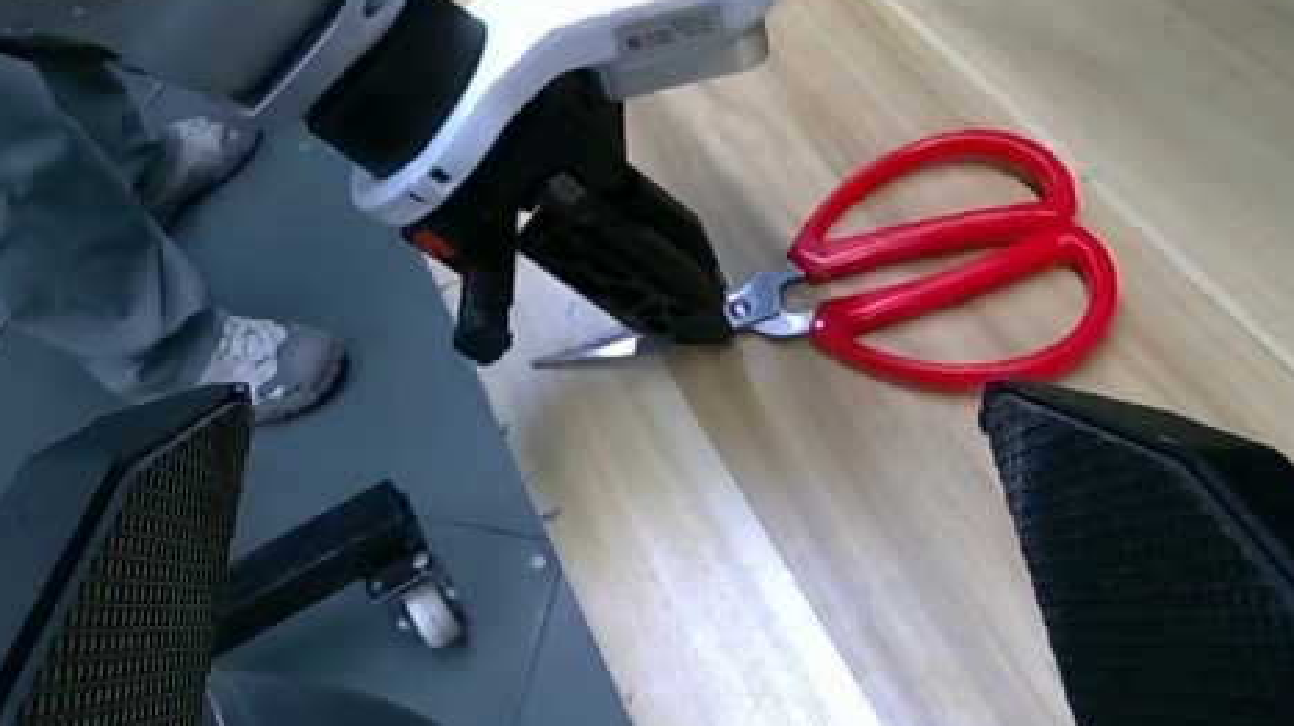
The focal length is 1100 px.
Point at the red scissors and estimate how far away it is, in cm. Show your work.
Pixel: (1034, 234)
Endpoints: (791, 260), (1112, 260)
Size in the image = 1112 - 791 = 321 px
True size ≈ 9.1 cm
Distance = focal length × true size / size in the image = 1100 × 9.1 / 321 = 31.2 cm
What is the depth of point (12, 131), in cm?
102.5
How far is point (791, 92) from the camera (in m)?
0.394
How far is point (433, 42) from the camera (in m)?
0.266
